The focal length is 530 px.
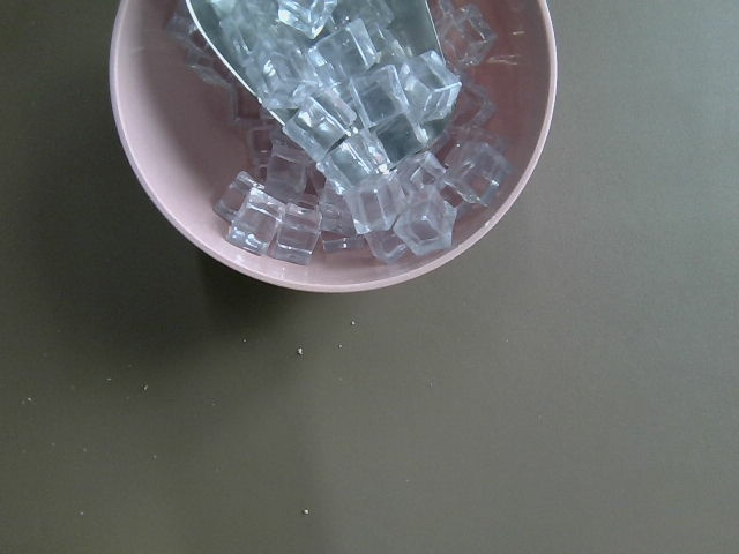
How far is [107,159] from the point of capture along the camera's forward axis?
1.098 ft

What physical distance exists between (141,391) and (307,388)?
0.104m

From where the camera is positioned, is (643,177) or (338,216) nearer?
(338,216)

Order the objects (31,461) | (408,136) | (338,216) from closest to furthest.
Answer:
(408,136), (338,216), (31,461)

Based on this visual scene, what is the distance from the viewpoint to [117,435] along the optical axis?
0.333 m

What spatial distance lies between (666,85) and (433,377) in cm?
23.5

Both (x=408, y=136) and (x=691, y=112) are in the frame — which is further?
(x=691, y=112)

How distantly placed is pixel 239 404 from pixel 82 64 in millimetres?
236

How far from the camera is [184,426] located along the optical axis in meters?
0.333

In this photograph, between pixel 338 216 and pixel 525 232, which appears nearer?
pixel 338 216

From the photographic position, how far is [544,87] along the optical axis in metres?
0.242

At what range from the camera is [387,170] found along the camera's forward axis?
0.843 feet

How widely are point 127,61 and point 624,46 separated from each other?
0.290 metres

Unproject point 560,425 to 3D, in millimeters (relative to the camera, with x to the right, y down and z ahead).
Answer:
(118, 94, 333)

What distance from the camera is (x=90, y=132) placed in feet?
1.099

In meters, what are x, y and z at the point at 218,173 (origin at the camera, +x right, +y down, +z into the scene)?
(-0.085, -0.057, 0.298)

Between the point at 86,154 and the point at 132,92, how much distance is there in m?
0.113

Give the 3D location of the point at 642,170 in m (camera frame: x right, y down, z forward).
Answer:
(0.170, -0.066, 0.335)

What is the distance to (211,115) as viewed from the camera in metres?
0.304

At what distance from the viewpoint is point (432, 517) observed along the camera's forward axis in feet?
1.091

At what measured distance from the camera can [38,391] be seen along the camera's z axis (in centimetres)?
33.3

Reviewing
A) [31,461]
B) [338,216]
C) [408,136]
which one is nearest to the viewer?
[408,136]

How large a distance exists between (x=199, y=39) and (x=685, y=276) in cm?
31.5
